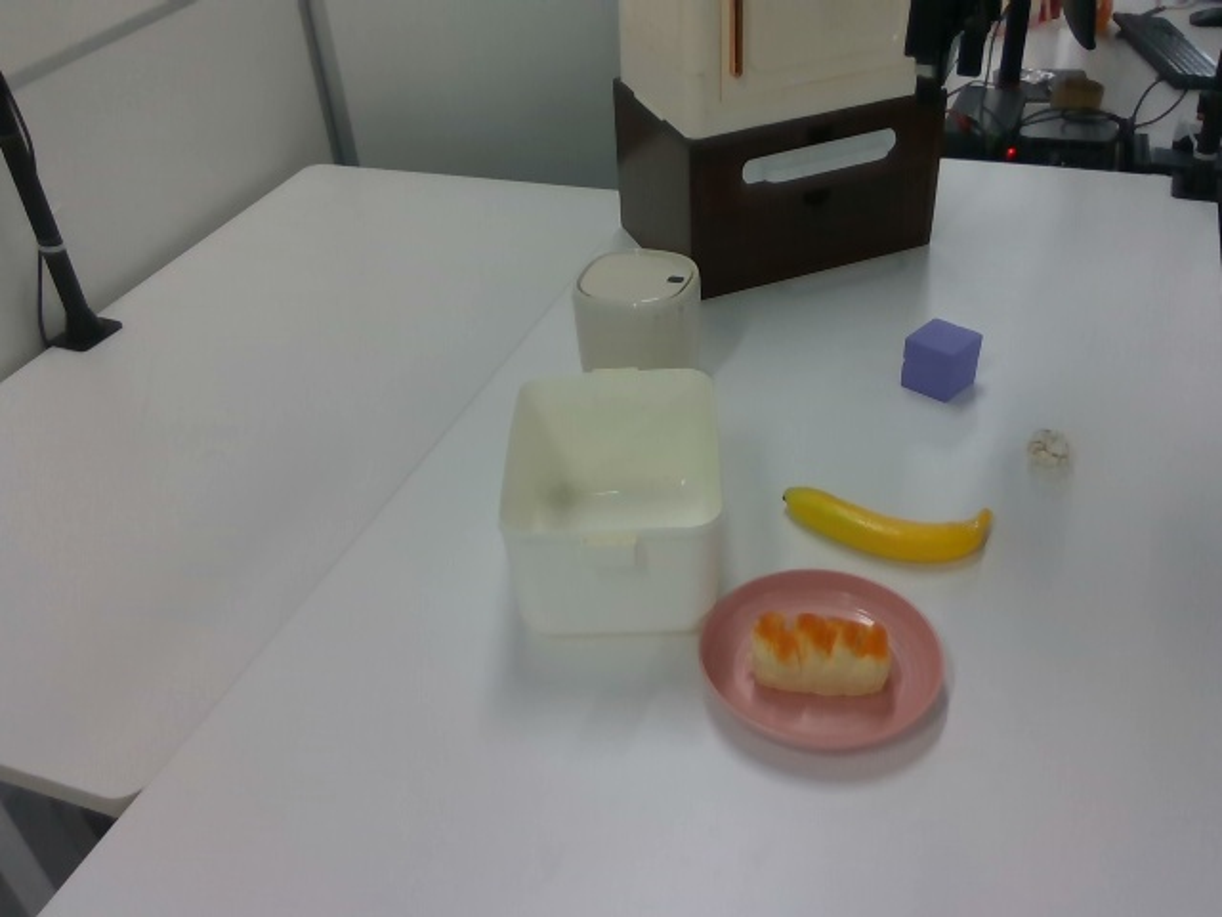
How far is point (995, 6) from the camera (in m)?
1.067
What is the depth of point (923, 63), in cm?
100.9
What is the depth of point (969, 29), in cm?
107.4
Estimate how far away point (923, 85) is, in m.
1.021
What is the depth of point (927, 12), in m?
0.975
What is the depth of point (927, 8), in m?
0.973
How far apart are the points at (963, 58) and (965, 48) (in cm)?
0.9
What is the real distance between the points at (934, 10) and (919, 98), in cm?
8.1
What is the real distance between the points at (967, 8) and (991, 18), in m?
0.088
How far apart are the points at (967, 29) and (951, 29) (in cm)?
9.0
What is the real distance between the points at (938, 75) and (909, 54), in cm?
3.8
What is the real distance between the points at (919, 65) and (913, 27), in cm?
3.8
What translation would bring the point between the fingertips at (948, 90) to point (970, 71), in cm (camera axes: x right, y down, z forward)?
2.8, -2.5, 2.3
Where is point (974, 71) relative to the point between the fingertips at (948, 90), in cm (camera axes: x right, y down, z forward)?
3.1, -2.5, 2.1
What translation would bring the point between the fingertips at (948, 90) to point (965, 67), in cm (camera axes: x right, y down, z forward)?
2.3, -2.9, 2.5
